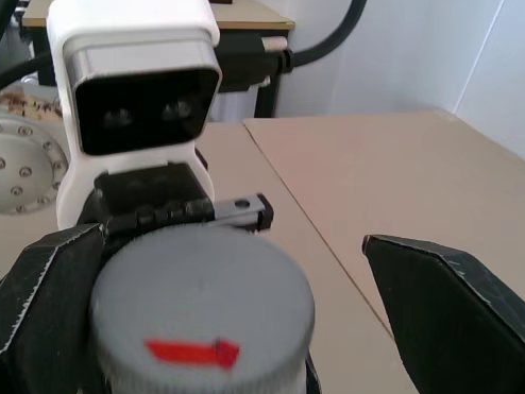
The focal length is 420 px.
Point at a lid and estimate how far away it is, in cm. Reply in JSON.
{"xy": [203, 320], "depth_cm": 8.4}
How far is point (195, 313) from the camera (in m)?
0.085
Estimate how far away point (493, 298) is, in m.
0.065
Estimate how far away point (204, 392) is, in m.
0.072
